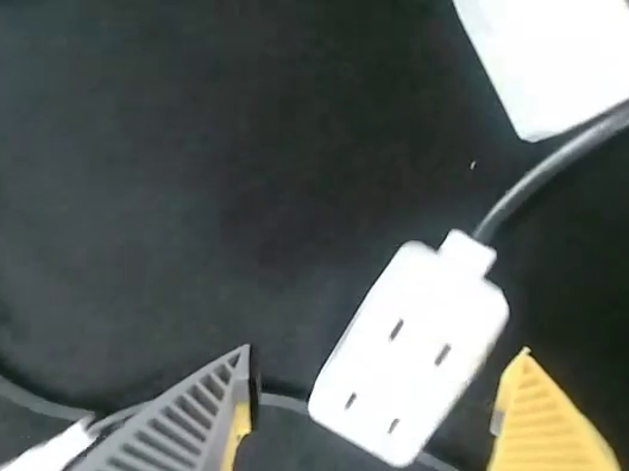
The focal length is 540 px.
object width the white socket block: 3 cm
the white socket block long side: 6 cm
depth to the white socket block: 13 cm
